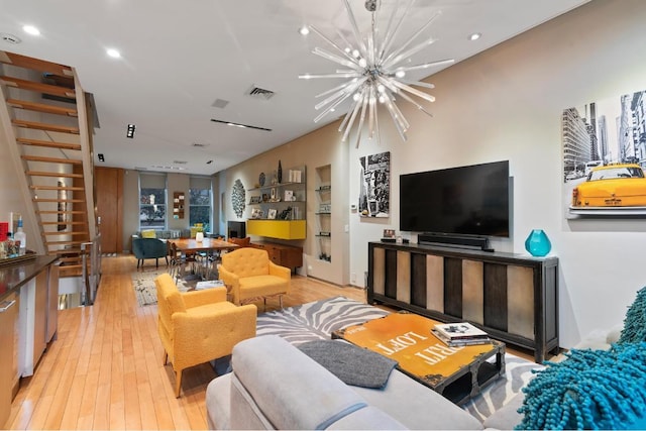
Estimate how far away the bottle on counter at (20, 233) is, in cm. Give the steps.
Endpoints: (18, 217), (21, 255)
Real size ≈ 37.1 cm
Size in the image = √((21 - 18)² + (255 - 217)²) = 38 px
Focal length ≈ 300 px
Distance from the camera = focal length × real size / size in the image = 300 × 37.1 / 38 = 292.9 cm
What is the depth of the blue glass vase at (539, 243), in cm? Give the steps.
Endpoints: (538, 229), (538, 257)
Real size ≈ 27.1 cm
Size in the image = 257 - 229 = 28 px
Distance from the camera = focal length × real size / size in the image = 300 × 27.1 / 28 = 290.4 cm
